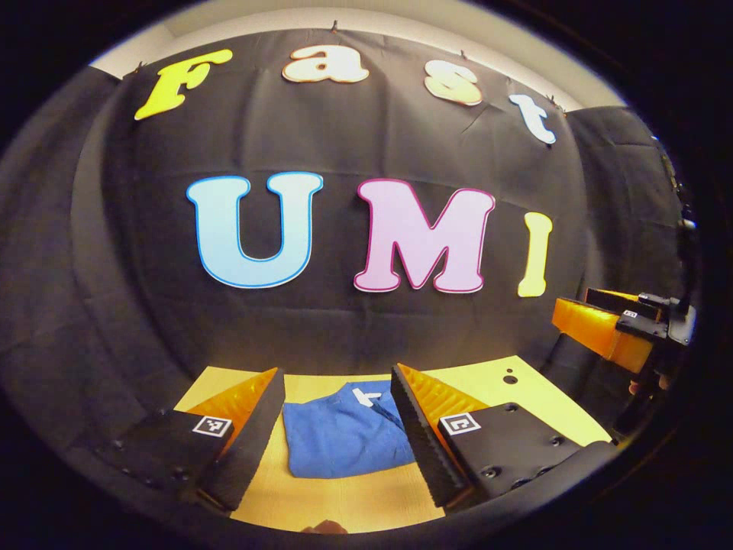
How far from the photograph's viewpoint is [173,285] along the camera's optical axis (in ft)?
1.543

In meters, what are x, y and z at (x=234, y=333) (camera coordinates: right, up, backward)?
(-0.335, -0.172, -0.546)

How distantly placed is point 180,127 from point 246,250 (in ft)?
1.312

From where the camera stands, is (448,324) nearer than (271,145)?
No

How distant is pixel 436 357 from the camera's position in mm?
628

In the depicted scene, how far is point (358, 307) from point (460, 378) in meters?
0.382

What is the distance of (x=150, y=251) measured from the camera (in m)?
0.427

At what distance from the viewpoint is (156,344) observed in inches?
21.09

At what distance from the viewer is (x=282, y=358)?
589mm

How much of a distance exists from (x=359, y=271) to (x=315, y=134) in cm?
34.4

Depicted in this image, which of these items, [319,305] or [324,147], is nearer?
[324,147]

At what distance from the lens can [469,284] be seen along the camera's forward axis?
556mm

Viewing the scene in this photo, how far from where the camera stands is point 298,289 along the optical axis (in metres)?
0.521

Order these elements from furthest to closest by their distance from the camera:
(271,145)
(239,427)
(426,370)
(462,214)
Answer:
1. (426,370)
2. (462,214)
3. (271,145)
4. (239,427)

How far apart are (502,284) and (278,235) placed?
0.554 m

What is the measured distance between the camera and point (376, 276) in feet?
1.702

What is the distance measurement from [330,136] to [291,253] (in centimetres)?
28.9

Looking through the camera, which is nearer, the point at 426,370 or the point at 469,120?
the point at 469,120

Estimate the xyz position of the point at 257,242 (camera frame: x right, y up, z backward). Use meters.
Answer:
(-0.221, 0.077, -0.461)

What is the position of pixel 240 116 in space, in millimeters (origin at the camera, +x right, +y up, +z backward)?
(-253, 393, -365)

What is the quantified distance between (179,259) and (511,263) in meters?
0.823

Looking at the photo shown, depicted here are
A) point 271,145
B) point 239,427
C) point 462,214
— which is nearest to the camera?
point 239,427

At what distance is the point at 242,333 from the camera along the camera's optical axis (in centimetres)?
54.9
